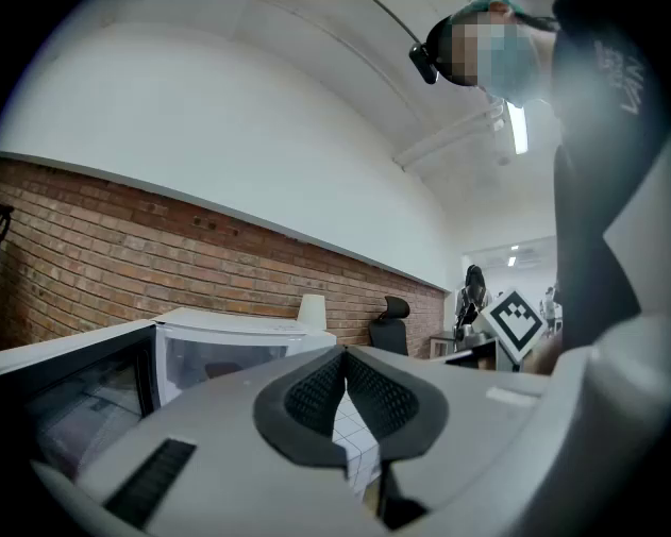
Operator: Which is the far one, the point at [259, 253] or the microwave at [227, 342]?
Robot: point at [259, 253]
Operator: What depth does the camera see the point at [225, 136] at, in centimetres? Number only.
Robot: 58.5
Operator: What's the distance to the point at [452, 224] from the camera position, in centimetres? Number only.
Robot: 254.7
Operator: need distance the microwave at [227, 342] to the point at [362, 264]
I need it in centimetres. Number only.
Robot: 107.3
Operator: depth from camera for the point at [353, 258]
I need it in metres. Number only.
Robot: 1.198
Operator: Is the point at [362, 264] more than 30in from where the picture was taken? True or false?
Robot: true
